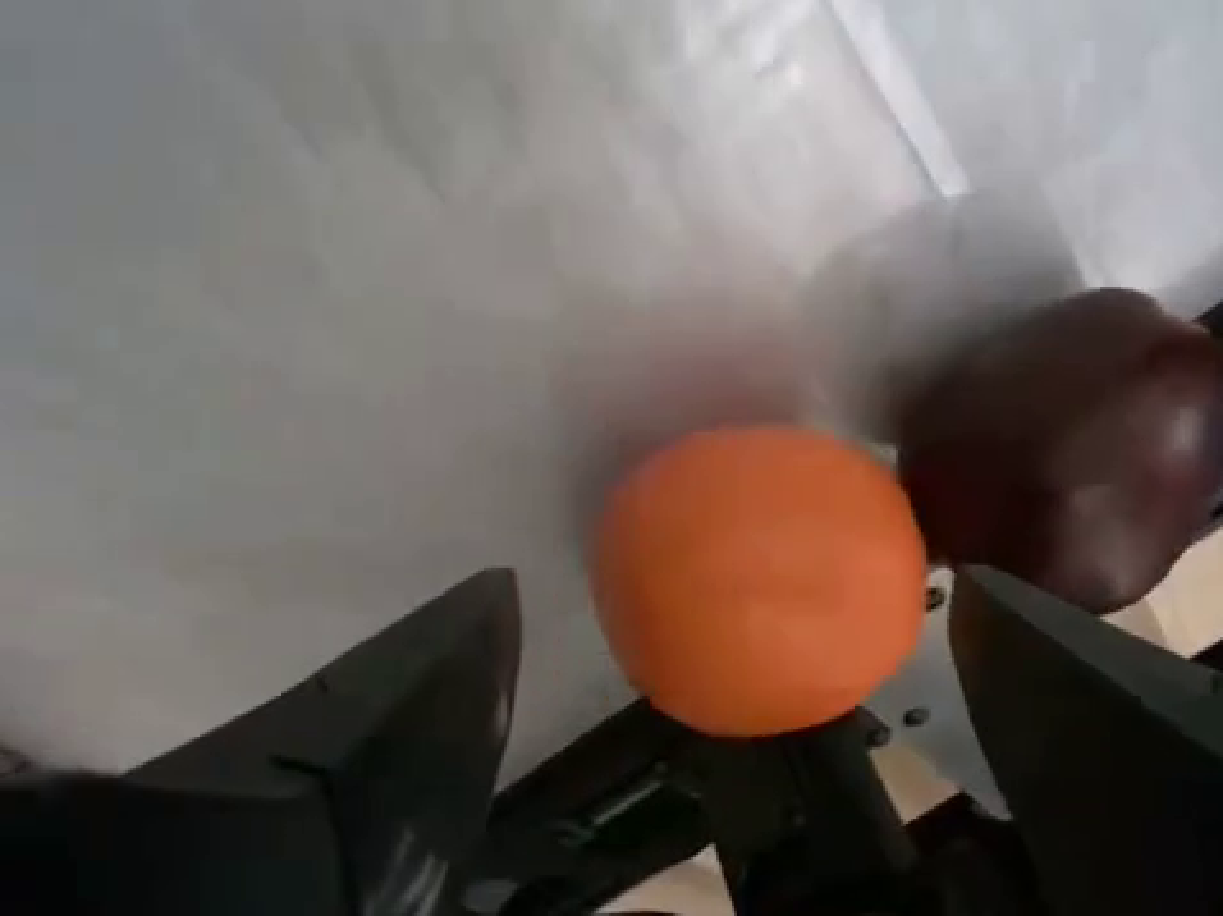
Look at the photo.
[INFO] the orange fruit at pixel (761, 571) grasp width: 0.07 m
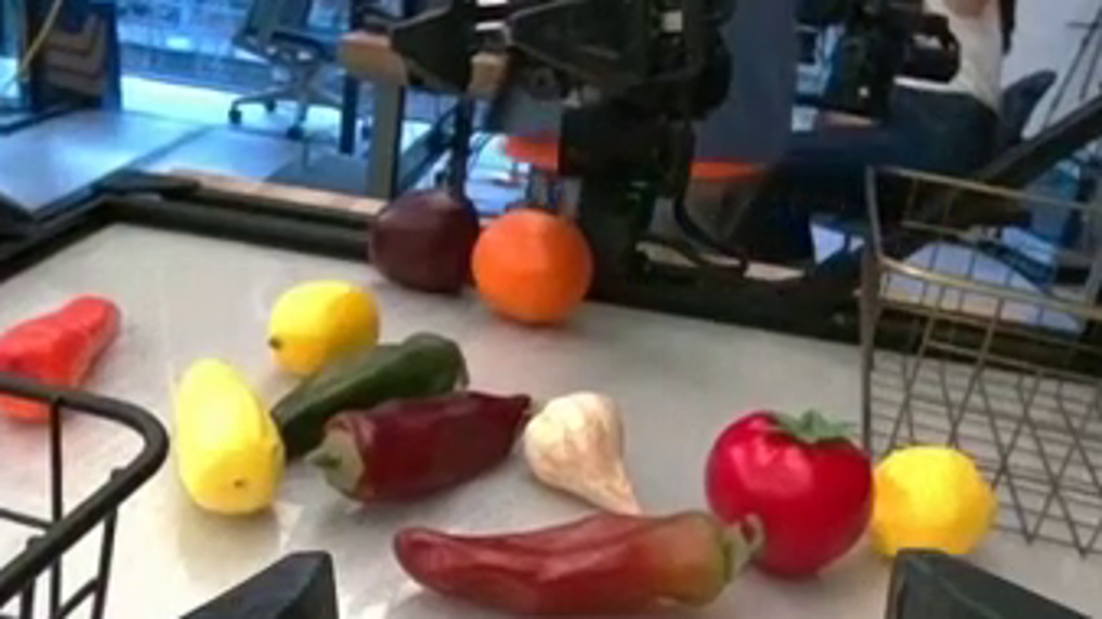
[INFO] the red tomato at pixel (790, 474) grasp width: 0.07 m
